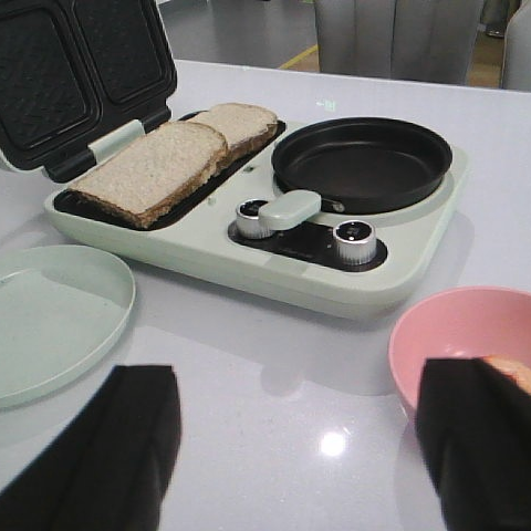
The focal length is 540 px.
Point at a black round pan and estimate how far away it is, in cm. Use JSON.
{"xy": [368, 165], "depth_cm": 53.2}
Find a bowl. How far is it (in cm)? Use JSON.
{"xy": [477, 321], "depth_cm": 37.1}
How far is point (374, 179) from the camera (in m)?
0.505
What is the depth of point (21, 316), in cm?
46.6
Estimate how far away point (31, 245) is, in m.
0.562
